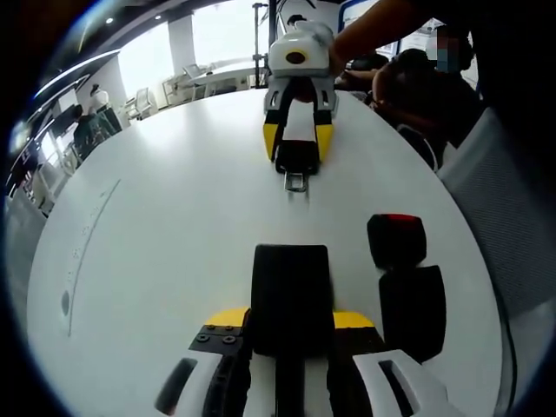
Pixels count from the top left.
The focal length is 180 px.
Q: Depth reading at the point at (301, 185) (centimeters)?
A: 19.5 centimeters
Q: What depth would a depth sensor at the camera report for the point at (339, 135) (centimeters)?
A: 27.0 centimeters
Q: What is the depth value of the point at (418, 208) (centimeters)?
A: 18.0 centimeters
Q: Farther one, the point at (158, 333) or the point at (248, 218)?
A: The point at (248, 218)
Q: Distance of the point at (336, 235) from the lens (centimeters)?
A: 15.9 centimeters
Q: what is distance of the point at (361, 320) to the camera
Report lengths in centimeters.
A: 8.3 centimeters
